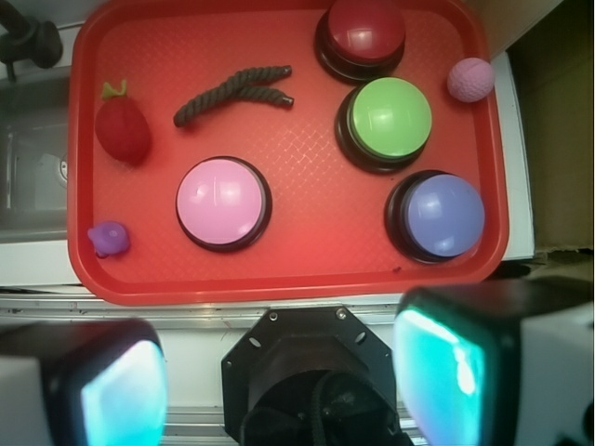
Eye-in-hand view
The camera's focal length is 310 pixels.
please estimate depth for the red tray located at (307,251)
Round it. Tell me briefly. It's 0.29 metres away.
please estimate depth for the green button located at (389,118)
Round it. Tell me briefly. It's 0.26 metres away.
please estimate depth for the point at (308,158)
Round it. Tell me briefly. It's 0.29 metres away.
please estimate depth for the point at (46,60)
Round it. Tell me briefly. It's 0.28 metres away.
